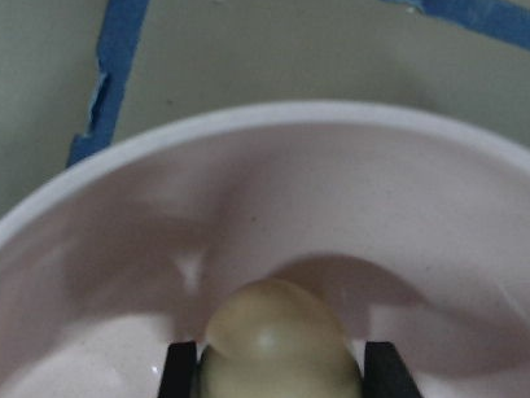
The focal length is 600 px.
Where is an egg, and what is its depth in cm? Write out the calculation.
Pixel: (279, 370)
Edges: (200, 376), (359, 376)
Size in the image = 359 - 200 = 159 px
Actual size: about 3.9 cm
Depth = focal length * actual size / size in the image = 600 * 3.9 / 159 = 14.7 cm
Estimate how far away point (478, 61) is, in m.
0.16
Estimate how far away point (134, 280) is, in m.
0.16
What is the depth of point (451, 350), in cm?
16.4
